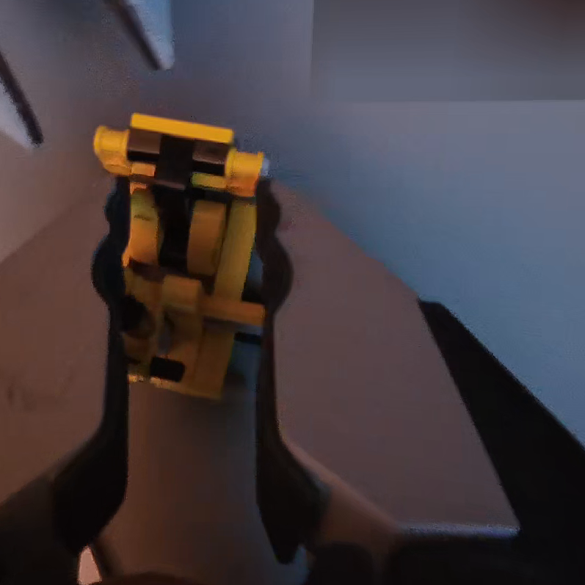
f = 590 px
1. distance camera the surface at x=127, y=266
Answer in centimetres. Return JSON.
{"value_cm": 13.8}
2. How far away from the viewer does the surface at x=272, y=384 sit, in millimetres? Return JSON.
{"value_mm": 82}
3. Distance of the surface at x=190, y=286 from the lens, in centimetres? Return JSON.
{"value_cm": 13.6}
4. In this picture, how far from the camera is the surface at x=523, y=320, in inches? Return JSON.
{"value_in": 6.9}
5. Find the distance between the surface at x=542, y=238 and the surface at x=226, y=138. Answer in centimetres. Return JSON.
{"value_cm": 9.9}
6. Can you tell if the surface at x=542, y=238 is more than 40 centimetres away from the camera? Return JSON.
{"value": false}
